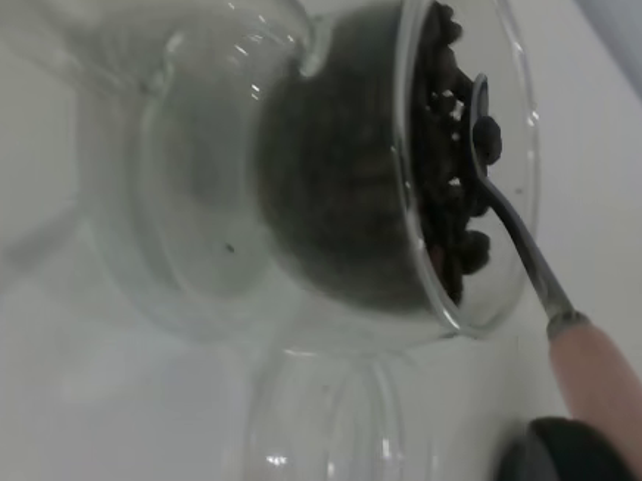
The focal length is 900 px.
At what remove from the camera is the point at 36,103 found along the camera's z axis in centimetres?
20.4

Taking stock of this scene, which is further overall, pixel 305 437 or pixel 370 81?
pixel 305 437

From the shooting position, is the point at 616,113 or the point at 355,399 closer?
the point at 355,399

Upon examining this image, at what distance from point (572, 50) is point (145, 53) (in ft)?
1.366

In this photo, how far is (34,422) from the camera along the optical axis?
0.199 m

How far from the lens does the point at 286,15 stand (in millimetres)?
292

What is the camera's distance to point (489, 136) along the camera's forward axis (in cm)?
22.6

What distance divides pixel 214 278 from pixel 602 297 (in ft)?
1.418

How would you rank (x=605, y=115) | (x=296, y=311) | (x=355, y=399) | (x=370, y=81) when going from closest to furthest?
(x=370, y=81)
(x=296, y=311)
(x=355, y=399)
(x=605, y=115)

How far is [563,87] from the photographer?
0.567m

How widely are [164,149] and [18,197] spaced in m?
0.043

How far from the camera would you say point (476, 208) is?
22.7 cm

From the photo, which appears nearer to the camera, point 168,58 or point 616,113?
point 168,58

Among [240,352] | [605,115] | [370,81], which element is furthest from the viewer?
[605,115]

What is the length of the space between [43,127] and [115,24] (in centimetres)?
3.7

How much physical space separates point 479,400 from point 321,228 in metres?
0.240

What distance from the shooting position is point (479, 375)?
0.418m

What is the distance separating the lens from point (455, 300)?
21.3cm

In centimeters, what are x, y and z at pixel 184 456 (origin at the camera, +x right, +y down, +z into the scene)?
(-3.7, 5.9, 24.1)

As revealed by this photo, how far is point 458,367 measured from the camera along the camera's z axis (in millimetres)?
399

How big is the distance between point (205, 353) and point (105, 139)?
67mm

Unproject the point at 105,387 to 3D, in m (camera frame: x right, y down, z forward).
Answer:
(-0.053, 0.036, 0.218)

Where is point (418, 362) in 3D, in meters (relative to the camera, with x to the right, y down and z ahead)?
(0.040, 0.050, 0.365)
